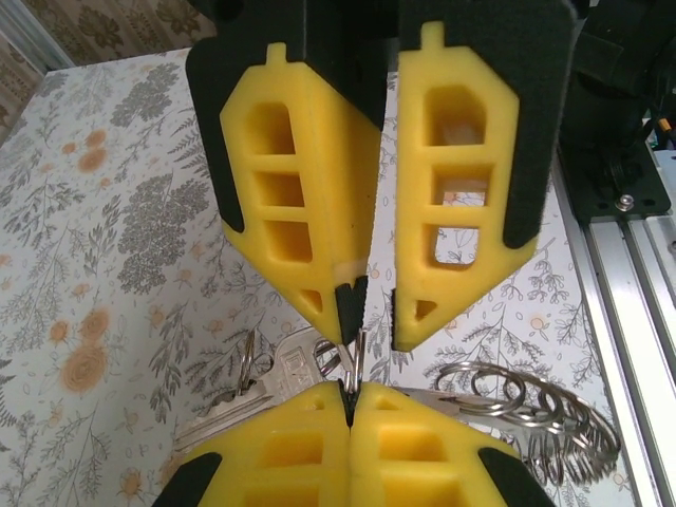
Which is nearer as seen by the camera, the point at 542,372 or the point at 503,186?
the point at 503,186

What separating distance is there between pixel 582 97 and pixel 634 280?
154mm

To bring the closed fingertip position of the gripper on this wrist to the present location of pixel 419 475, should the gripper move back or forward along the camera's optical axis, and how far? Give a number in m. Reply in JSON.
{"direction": "back", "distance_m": 0.035}

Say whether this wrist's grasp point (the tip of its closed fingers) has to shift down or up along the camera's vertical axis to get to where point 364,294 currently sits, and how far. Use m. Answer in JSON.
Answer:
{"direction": "up", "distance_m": 0.024}

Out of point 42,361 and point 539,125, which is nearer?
point 539,125

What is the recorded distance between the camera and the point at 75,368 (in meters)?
0.377

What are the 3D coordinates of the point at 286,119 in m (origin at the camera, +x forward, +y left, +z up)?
(0.084, 0.011, 0.028)

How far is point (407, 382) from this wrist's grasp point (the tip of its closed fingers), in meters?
0.233

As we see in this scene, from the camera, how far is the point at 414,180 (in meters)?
0.073

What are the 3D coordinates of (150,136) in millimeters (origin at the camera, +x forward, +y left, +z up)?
(524, 245, 151)

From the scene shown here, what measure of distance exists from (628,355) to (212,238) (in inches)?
14.67

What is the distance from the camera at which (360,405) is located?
7.9 centimetres

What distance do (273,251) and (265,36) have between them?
4.2 cm

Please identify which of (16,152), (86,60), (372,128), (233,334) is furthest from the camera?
(86,60)

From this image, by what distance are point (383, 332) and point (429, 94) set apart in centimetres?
28.4

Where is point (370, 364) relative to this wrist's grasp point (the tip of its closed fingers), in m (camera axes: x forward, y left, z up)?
(0.231, -0.021, -0.053)

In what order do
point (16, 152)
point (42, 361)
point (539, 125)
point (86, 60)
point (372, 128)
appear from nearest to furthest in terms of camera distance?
1. point (539, 125)
2. point (372, 128)
3. point (42, 361)
4. point (16, 152)
5. point (86, 60)

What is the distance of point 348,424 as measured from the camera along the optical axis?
0.239 ft

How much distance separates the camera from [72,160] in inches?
21.02

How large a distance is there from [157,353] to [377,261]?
0.702 feet

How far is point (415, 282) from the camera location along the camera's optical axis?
0.269 ft

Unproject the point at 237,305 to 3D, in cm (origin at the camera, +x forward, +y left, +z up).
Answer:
(37.6, 9.6, -4.7)

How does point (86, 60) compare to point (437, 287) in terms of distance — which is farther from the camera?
point (86, 60)

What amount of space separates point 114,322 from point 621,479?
0.425 meters

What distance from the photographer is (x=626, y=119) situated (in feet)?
1.101

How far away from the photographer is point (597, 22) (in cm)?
28.3

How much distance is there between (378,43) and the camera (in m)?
0.109
